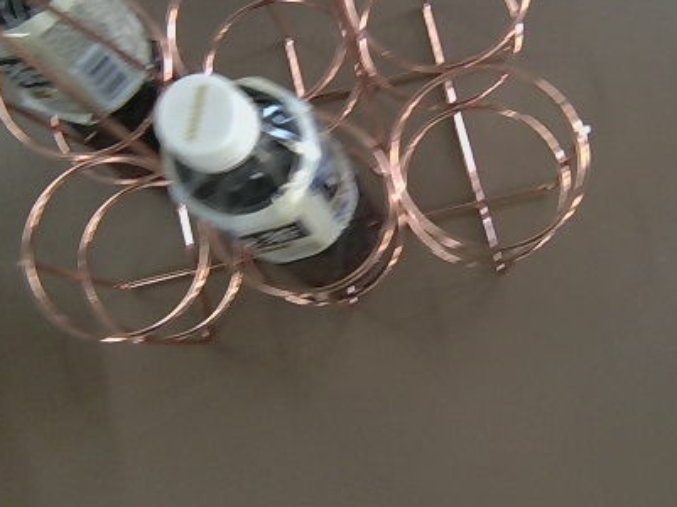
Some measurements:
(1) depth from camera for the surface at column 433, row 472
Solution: 43.9 cm
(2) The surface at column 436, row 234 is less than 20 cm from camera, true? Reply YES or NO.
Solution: NO
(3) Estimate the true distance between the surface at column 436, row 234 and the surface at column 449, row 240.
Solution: 0.9 cm
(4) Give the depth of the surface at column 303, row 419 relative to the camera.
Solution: 45.0 cm
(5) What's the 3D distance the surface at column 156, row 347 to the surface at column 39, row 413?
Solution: 7.5 cm
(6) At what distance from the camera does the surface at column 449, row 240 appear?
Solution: 45.1 cm
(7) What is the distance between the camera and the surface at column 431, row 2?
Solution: 47.4 cm
